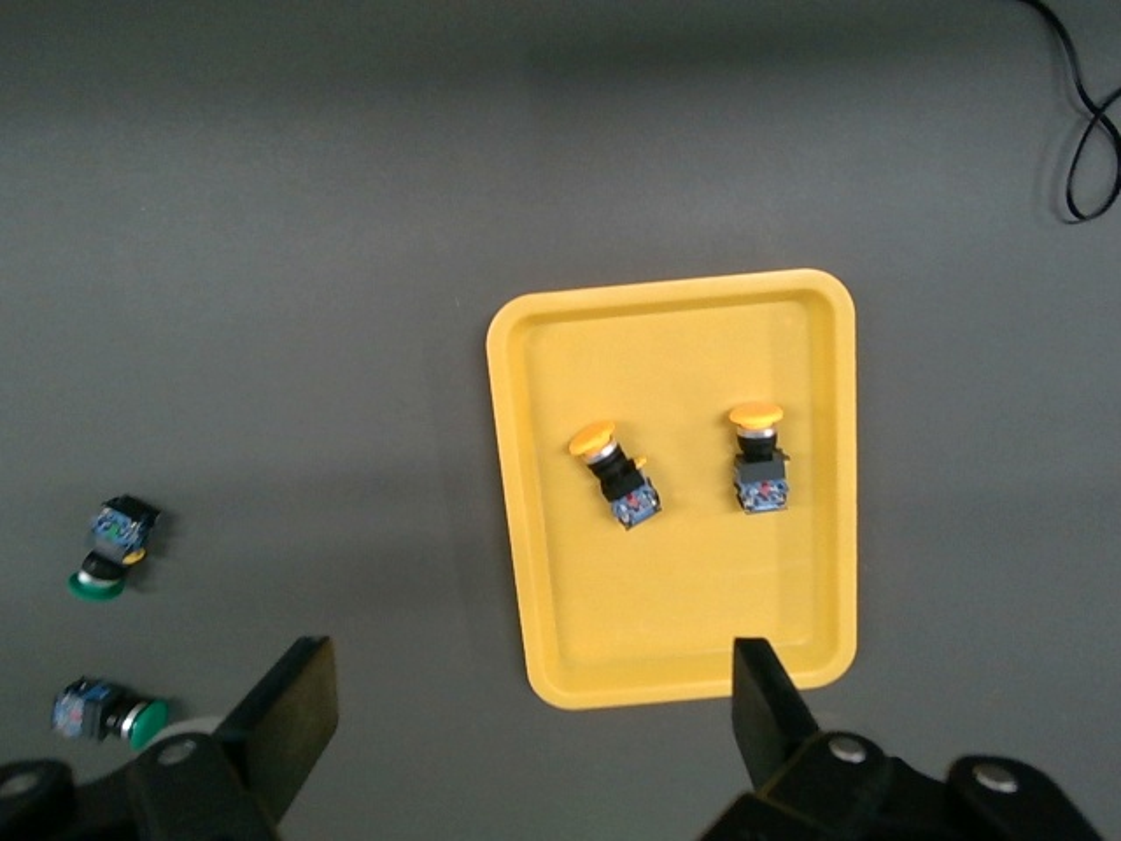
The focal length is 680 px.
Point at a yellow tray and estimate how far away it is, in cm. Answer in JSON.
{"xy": [633, 614], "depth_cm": 56.7}
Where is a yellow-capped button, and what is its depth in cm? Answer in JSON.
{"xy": [748, 416], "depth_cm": 50.6}
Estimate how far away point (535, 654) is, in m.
0.547
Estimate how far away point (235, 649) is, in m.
0.577
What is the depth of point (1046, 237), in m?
0.503
